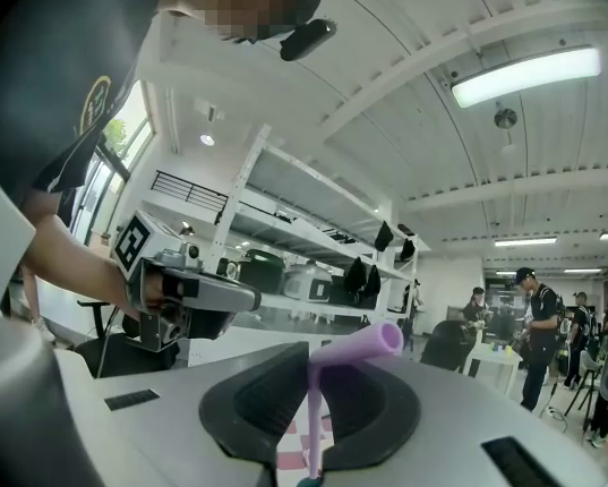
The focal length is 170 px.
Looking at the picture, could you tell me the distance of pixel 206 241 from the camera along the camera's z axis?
671.5 centimetres

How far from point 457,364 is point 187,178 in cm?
761.9

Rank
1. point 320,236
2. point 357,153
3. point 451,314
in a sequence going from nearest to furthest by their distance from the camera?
point 320,236, point 357,153, point 451,314

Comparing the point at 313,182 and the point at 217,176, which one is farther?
the point at 217,176

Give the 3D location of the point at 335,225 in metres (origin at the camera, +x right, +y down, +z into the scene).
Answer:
(0.349, -0.197, 1.873)

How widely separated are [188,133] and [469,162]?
700.7 cm

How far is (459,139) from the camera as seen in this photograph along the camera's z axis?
4.117 ft

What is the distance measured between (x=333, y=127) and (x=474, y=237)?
3.807 meters

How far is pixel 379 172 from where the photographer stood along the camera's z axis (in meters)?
2.215

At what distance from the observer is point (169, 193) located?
5.105 metres

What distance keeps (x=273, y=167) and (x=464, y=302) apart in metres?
5.345

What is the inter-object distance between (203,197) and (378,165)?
5784mm

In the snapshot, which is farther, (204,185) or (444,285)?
(204,185)

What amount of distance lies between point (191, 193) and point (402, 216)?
6422 mm

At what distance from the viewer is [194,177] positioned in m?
5.500

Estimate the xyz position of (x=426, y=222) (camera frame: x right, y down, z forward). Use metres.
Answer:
(2.470, -0.462, 2.979)

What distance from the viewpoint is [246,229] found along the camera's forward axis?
1.221 m

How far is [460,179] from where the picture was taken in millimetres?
1721

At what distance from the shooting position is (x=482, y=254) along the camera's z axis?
314.8 cm

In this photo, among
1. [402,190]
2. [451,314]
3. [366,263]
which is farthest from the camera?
[451,314]

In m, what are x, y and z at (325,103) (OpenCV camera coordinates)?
(0.185, -1.434, 1.487)

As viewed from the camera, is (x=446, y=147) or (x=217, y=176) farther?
(x=217, y=176)

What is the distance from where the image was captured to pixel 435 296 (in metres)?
3.937
